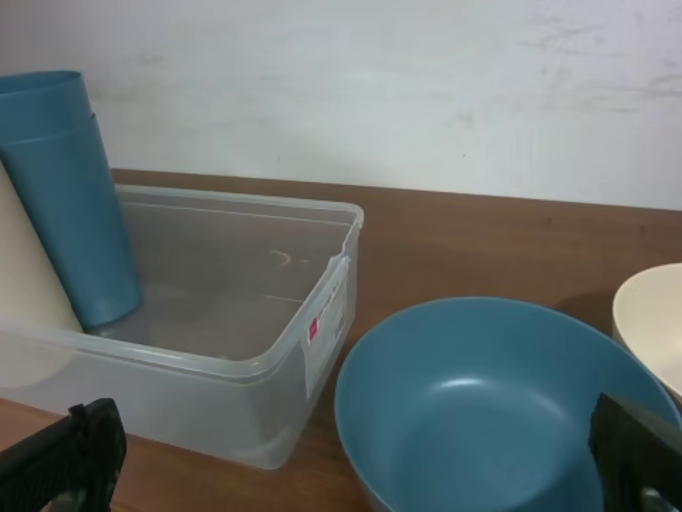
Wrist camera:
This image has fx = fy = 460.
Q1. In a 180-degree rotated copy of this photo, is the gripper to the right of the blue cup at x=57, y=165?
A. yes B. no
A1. B

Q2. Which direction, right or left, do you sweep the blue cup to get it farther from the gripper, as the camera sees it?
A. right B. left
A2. B

